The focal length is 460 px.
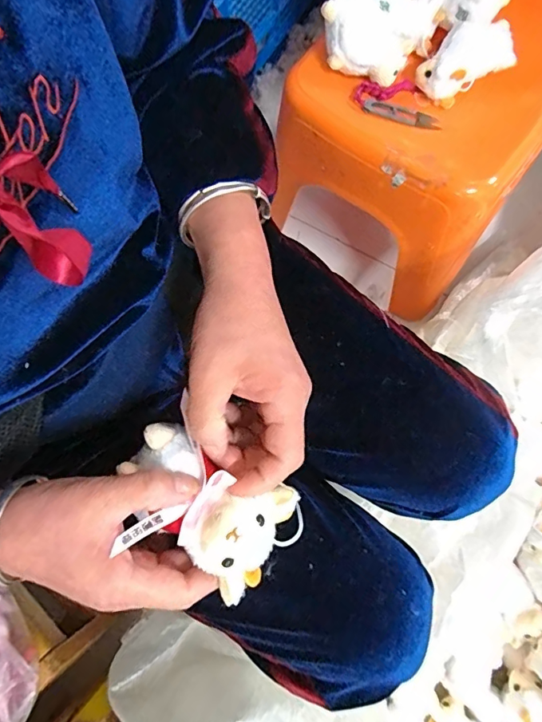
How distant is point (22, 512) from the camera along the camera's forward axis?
26.6cm

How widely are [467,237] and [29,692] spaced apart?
2.395ft

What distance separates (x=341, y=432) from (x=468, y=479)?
9.8 centimetres

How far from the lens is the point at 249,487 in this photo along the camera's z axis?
0.921 feet

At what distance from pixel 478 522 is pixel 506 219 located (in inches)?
24.24

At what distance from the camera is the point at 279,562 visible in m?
0.328

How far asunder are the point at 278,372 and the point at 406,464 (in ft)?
0.483

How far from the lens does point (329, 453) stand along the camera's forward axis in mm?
395

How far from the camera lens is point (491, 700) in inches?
26.28

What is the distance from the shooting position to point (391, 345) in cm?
37.0

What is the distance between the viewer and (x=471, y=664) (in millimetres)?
676

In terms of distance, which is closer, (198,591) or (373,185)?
(198,591)

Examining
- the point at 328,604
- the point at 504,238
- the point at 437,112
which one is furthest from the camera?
the point at 504,238

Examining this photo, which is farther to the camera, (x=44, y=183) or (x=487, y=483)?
(x=487, y=483)

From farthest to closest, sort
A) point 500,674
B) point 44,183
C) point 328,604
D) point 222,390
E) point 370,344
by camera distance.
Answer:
1. point 500,674
2. point 370,344
3. point 328,604
4. point 222,390
5. point 44,183

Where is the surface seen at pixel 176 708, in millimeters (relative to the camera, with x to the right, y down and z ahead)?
(-100, 368, 511)

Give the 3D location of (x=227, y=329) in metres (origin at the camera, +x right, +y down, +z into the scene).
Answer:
(-0.026, -0.019, 0.271)

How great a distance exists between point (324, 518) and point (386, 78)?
0.539 m

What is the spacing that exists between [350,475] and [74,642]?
0.420 meters

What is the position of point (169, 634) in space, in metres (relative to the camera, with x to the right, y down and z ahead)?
(-0.120, 0.325, 0.569)

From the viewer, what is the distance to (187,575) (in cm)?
28.9

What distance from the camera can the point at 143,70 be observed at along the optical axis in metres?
0.298

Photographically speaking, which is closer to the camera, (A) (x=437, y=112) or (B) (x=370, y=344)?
(B) (x=370, y=344)
